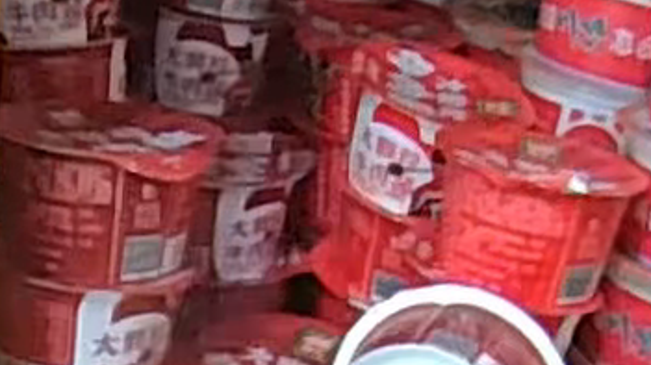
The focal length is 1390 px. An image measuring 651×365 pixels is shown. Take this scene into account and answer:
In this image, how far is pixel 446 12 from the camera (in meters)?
0.617

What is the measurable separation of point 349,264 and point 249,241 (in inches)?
1.53

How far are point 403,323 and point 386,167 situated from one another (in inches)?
4.99

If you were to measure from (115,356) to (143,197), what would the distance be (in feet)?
0.164

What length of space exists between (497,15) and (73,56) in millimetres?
215

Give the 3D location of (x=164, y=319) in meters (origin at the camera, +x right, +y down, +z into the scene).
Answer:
(-0.049, 0.041, 0.418)

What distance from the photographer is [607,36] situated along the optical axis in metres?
0.510

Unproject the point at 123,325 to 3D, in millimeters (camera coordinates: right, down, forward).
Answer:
(-59, 42, 408)

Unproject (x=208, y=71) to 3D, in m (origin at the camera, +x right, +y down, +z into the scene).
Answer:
(-0.047, -0.045, 0.563)

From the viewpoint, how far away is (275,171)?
0.522 meters

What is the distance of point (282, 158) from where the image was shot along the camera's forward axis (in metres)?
0.532

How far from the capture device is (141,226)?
1.320ft

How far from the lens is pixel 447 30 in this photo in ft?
1.954

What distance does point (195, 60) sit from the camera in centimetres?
56.2

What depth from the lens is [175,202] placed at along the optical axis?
40.8cm

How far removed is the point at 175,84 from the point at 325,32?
6.6cm

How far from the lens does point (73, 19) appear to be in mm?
470
